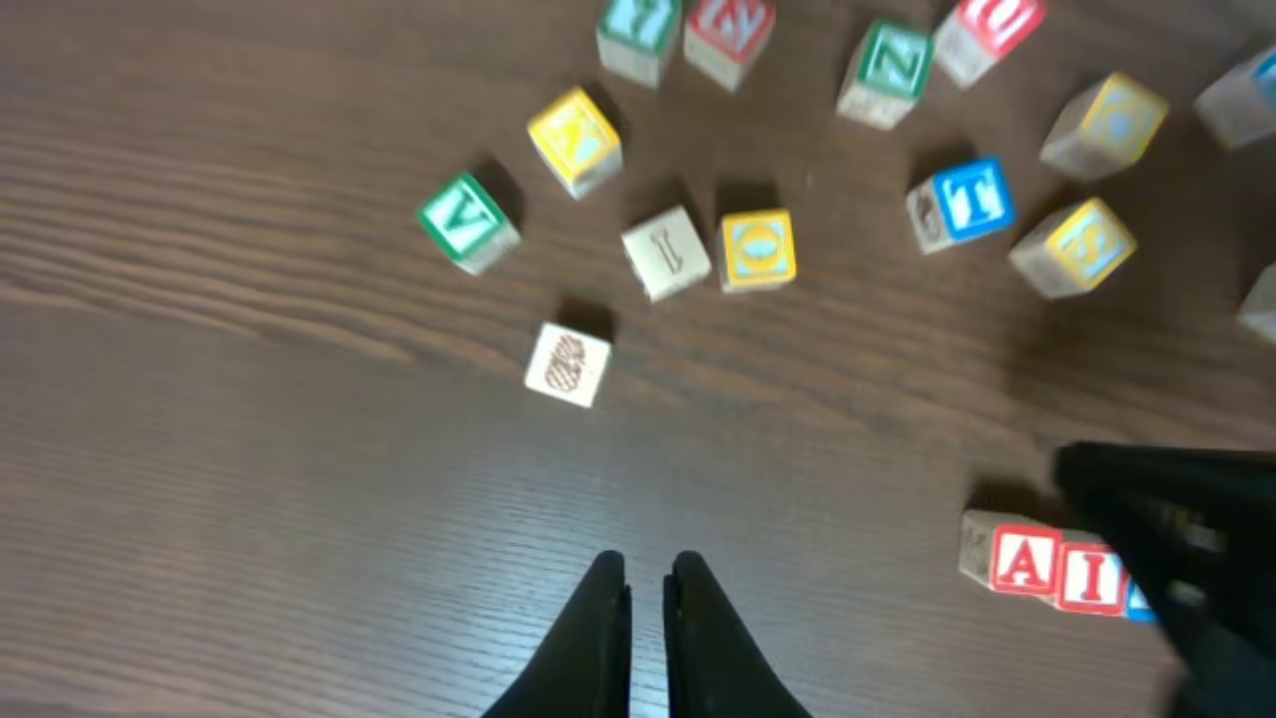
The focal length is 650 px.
<question>Between the yellow block seen at (1091,242) and the red-edged block seen at (1025,545), how far is it?</question>
<answer>13.6 cm.</answer>
<question>Determine whether the yellow block seen at (1091,242) is narrower than 2 cm.</question>
<answer>No.</answer>
<question>In the real world, how wide is the red-edged block seen at (1025,545)?</question>
<answer>2.7 cm.</answer>
